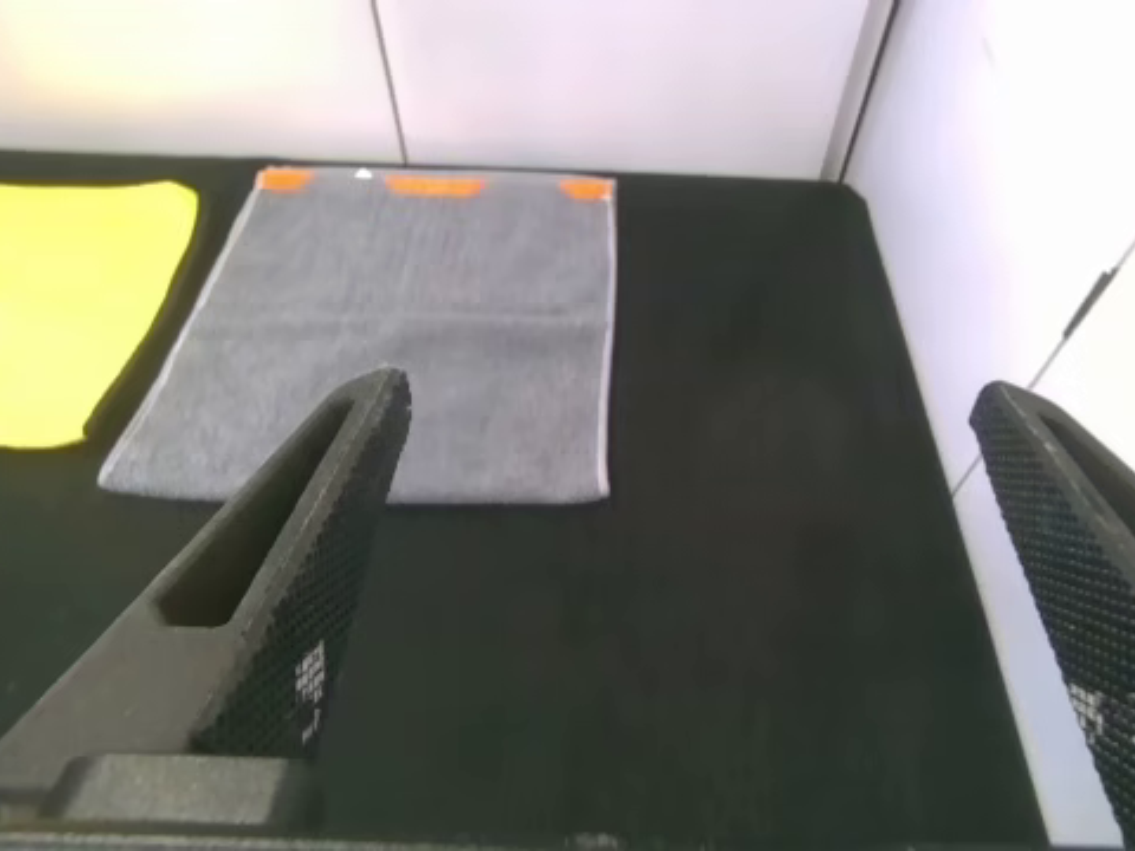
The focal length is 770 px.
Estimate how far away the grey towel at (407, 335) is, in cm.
58.8
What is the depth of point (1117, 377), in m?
0.362
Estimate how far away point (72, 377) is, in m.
0.553
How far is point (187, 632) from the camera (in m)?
0.077
